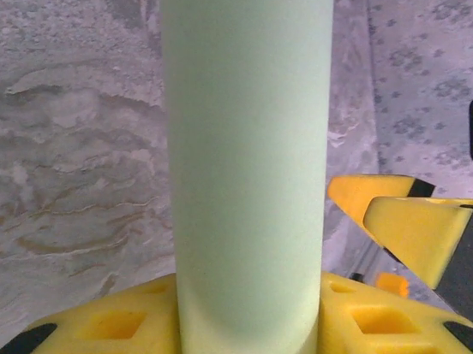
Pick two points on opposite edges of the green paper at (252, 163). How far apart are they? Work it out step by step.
Physical size ~ 2.9 cm
Opposite edges: (170, 163), (325, 163)
Size in pixels = 325 - 170 = 155 px
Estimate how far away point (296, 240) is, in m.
0.062
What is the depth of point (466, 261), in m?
0.128
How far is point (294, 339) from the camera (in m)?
0.066
